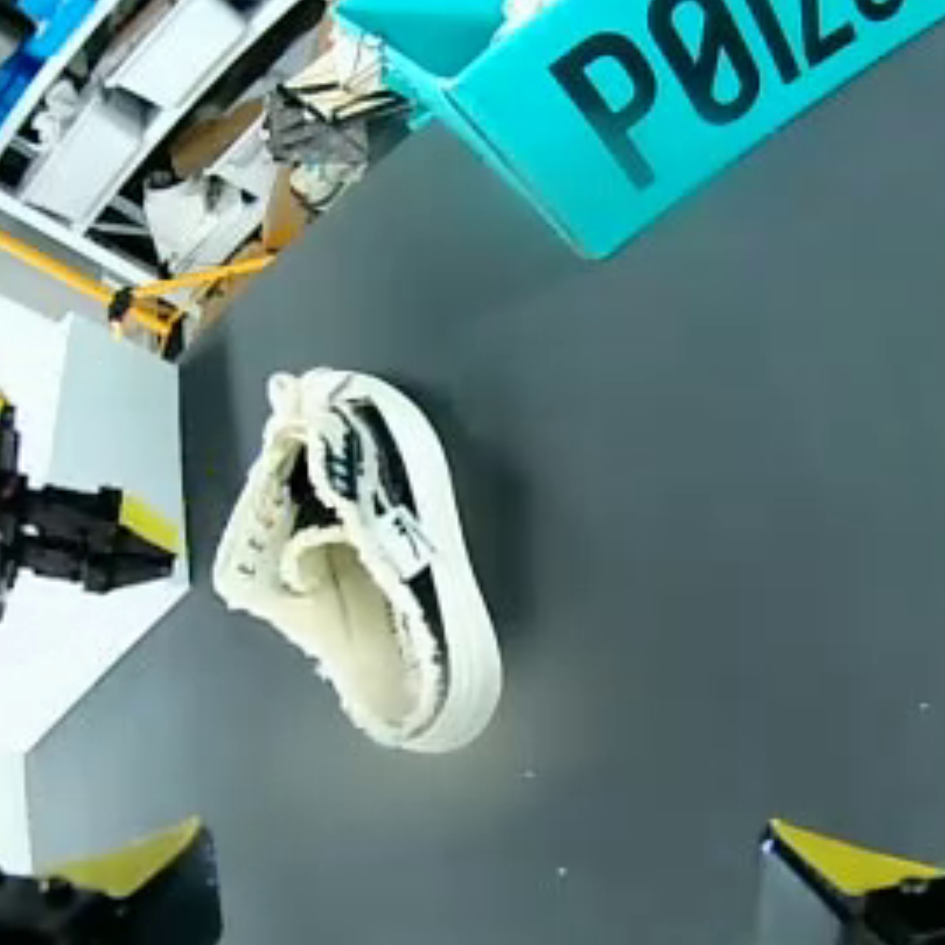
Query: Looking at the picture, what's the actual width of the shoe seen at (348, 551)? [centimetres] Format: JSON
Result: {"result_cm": 13.3}
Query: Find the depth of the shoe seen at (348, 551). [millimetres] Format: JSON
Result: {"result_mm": 379}
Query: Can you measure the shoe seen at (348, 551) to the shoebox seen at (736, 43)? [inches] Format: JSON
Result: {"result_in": 14.0}
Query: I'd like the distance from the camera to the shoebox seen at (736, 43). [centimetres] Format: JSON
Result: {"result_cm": 30.7}
